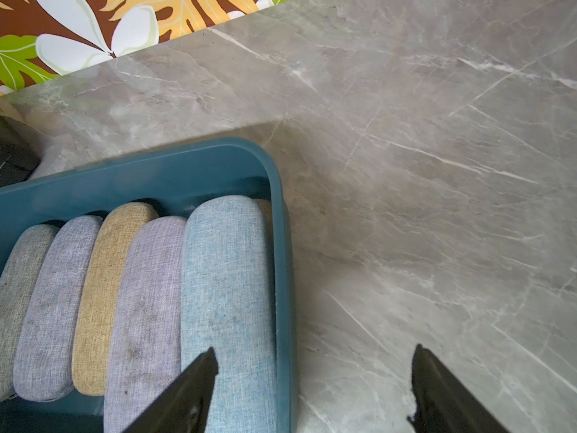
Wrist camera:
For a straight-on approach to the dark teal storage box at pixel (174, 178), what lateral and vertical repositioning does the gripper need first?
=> Translate 12.5 centimeters left and 1.9 centimeters up.
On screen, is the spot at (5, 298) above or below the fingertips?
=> The spot at (5, 298) appears above the fingertips in the shot.
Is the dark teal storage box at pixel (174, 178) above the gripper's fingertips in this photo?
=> Yes.
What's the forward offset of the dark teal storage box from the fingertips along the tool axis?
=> 16.0 centimeters more.
